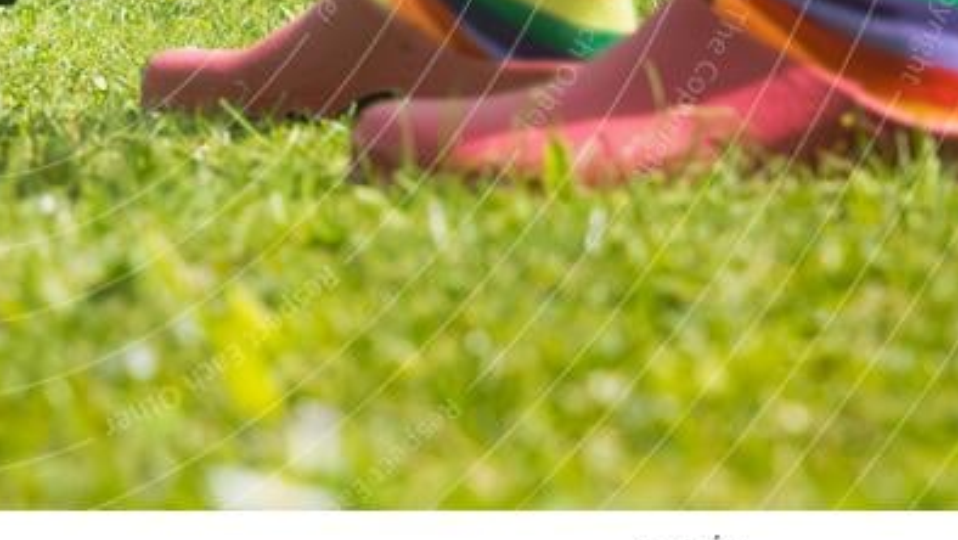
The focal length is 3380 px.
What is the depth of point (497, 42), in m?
1.609
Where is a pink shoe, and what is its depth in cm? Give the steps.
Pixel: (329, 62)
Endpoints: (144, 76), (567, 66)
Size in the image = √((567 - 144)² + (76 - 66)²) = 423 px
True size ≈ 20.6 cm
Depth = focal length × true size / size in the image = 3380 × 20.6 / 423 = 164.6 cm
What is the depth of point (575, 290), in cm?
128.5
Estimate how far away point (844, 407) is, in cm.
120.2
